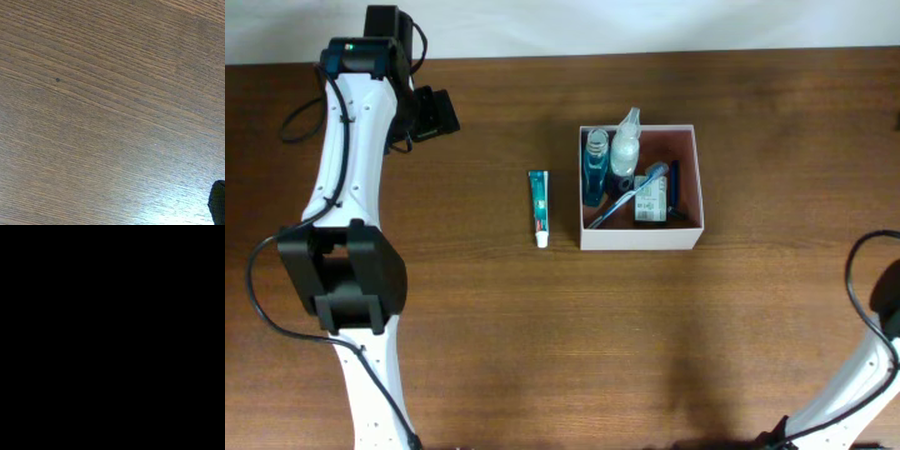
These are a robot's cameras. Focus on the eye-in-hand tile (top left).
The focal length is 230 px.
<question>What distance is the spot at 223,102 from the camera at? Use a full sentence.</question>
<answer>The range from the camera to the spot at 223,102 is 22.5 centimeters.</answer>
<question>Give the depth of the spot at 103,28 relative to the camera. Use a full sentence.</question>
<answer>The camera is separated from the spot at 103,28 by 20.2 centimeters.</answer>
<question>Measured from the camera, is the spot at 132,33 farther than the spot at 116,198? (yes/no)</question>
<answer>no</answer>
<question>Report the depth value at the spot at 69,75. Use a full sentence.</question>
<answer>The z-distance from the camera to the spot at 69,75 is 20.8 centimeters.</answer>
<question>Seen from the camera, which is farther off, the spot at 175,33 or the spot at 85,218? Use a full sentence.</question>
<answer>Checking the spot at 175,33 against the spot at 85,218, the farther from the camera turns out to be the spot at 85,218.</answer>
<question>Roughly how far is the spot at 132,33 from the spot at 116,198 in the actual scene? Use a full sentence.</question>
<answer>The distance from the spot at 132,33 to the spot at 116,198 is 16.2 centimeters.</answer>
<question>Estimate the real-world distance between the spot at 103,28 and the spot at 69,75. Use a full sentence.</question>
<answer>Going straight from the spot at 103,28 to the spot at 69,75 covers 5.1 centimeters.</answer>
